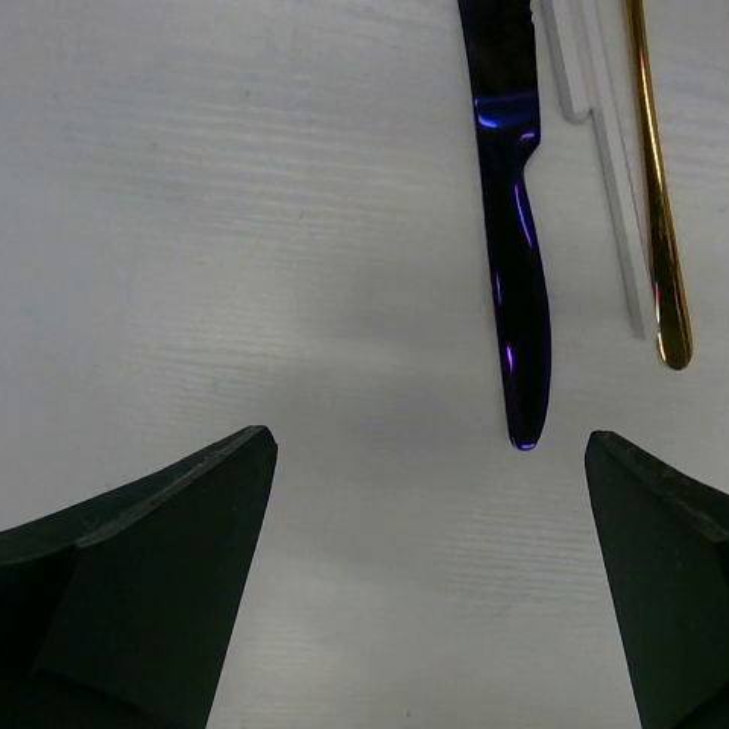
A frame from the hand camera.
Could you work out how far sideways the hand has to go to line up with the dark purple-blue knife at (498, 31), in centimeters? right by 1.8 cm
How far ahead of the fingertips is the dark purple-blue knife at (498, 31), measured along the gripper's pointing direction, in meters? 0.091 m
